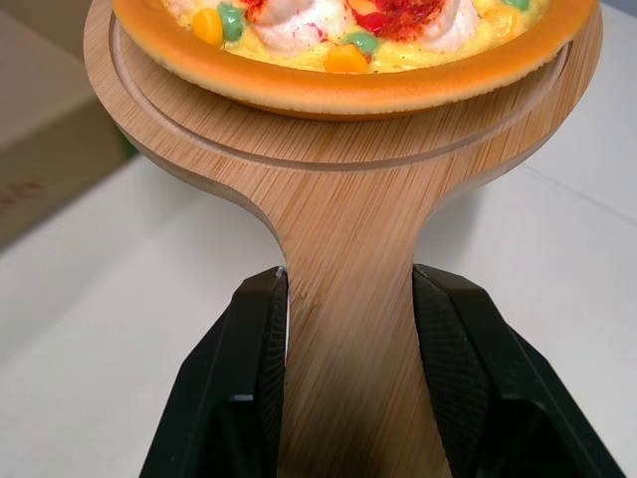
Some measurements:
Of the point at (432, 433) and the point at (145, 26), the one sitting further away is the point at (145, 26).
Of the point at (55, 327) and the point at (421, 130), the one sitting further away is the point at (55, 327).
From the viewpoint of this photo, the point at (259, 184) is eleven centimetres away.
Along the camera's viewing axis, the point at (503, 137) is eleven centimetres out.
